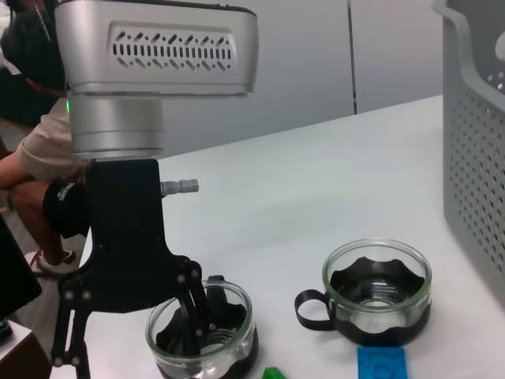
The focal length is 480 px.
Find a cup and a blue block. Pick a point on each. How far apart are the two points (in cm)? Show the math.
Cup: pixel (375, 299), depth ≈ 37.8 cm
Blue block: pixel (377, 362), depth ≈ 32.3 cm
Offset in the image plane ≈ 3.2 cm
Depth offset = 37.8 − 32.3 = 5.5 cm
Straight-line distance = √(offset in the image plane² + depth offset²) = √(3.2² + 5.5²) = 6.4 cm
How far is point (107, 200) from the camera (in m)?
0.27
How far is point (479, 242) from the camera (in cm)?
36.6
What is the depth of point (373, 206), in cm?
48.7
